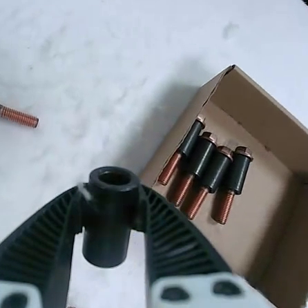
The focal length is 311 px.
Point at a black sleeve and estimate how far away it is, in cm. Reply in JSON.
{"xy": [109, 237], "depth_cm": 12.6}
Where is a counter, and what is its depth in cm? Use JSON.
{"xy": [69, 31], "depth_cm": 27.9}
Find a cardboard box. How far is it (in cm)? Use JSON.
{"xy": [266, 124], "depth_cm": 29.0}
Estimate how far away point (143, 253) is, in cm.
25.7
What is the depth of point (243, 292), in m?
0.07
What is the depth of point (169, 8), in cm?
31.7
